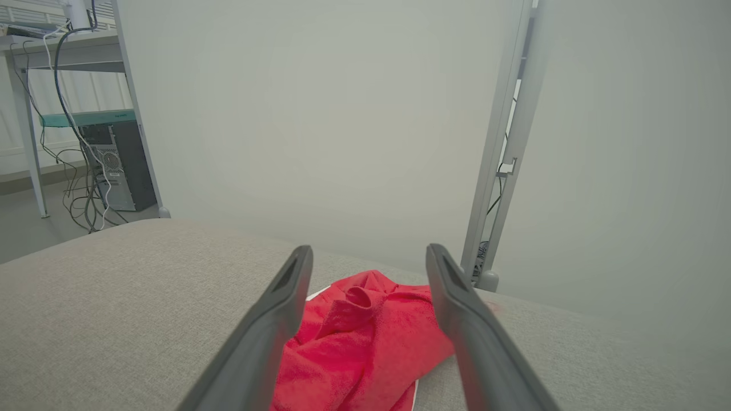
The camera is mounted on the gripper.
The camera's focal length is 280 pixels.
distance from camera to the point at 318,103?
630 mm
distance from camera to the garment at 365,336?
186 mm
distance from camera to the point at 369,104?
595 mm
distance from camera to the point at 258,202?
791 mm
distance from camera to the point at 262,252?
437 mm
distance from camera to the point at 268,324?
72 mm
